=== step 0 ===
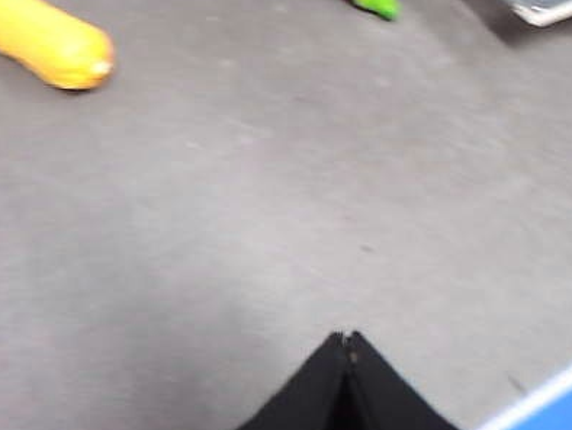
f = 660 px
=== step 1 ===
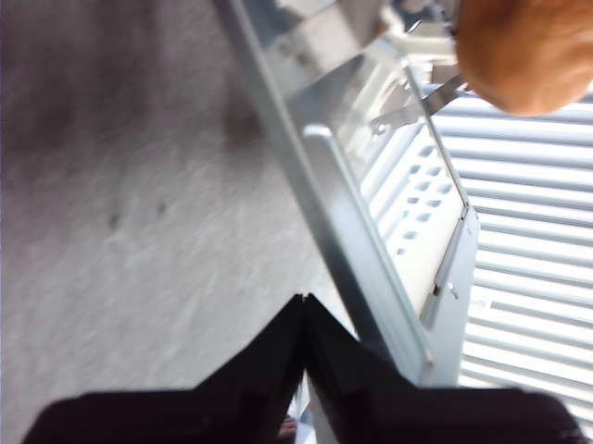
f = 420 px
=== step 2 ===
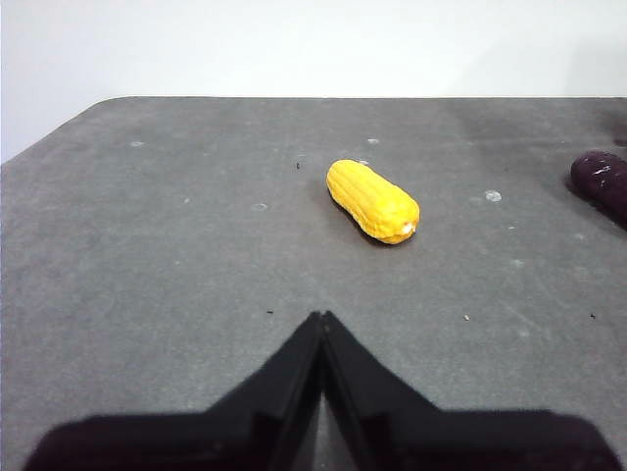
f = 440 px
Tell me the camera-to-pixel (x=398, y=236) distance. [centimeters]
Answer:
roughly 36.0 centimetres
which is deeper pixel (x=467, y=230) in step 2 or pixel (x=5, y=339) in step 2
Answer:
pixel (x=467, y=230) in step 2
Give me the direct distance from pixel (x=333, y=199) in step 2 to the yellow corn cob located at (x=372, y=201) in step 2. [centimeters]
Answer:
roughly 8.0 centimetres
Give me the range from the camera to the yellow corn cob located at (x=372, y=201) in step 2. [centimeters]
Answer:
roughly 36.9 centimetres
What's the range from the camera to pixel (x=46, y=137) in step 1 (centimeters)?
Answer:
roughly 14.0 centimetres
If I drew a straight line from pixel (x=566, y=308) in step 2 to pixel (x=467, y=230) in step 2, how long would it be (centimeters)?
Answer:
roughly 11.0 centimetres
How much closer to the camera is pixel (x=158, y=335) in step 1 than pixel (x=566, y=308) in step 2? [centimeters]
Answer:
10.0 centimetres
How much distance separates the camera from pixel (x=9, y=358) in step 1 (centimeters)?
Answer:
roughly 14.0 centimetres
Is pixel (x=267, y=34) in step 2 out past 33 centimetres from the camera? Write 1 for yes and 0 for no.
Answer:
1
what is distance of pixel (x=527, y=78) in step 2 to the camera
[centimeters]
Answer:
roughly 72.2 centimetres
